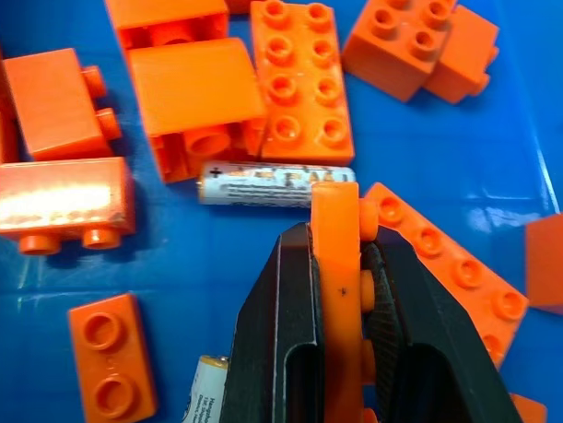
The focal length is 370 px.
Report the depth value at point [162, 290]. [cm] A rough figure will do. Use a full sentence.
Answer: The z-distance from the camera to point [162, 290] is 11 centimeters.
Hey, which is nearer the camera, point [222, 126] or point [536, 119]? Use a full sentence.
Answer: When point [222, 126] and point [536, 119] are compared by distance to the camera, the closer is point [222, 126].
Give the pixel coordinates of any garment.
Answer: This photo doesn't show any garment.
